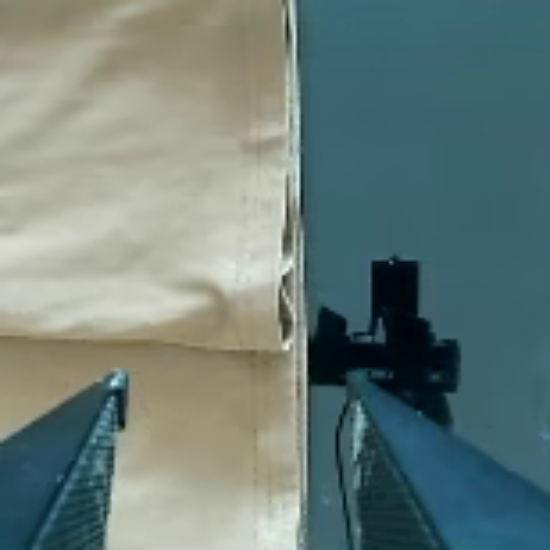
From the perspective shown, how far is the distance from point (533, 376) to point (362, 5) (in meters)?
0.192

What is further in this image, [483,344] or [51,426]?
[483,344]

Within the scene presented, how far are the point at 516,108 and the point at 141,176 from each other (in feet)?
0.588

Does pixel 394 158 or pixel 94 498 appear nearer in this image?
pixel 94 498

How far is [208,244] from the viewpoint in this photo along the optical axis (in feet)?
1.275

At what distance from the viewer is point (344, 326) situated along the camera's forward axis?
393 millimetres

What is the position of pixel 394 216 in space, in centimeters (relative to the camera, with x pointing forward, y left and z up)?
(39.4, -5.6, 2.8)

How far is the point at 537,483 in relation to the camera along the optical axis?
38.4 cm

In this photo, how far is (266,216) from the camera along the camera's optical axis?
0.387 metres

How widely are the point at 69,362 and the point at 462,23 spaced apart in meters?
0.249

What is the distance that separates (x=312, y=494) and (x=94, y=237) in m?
0.164

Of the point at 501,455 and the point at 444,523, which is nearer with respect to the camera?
the point at 444,523

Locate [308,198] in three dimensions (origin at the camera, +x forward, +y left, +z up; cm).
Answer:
(39.7, -1.6, 3.7)

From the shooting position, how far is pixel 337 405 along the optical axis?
15.45 inches

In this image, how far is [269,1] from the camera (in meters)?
0.401

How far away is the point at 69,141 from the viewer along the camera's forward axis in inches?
15.96

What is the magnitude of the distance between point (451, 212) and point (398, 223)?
0.025m

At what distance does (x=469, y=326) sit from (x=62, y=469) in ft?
0.968

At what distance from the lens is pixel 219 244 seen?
388 millimetres

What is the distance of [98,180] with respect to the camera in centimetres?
40.2

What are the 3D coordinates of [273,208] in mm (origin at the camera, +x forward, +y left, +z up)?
(388, 1, 31)
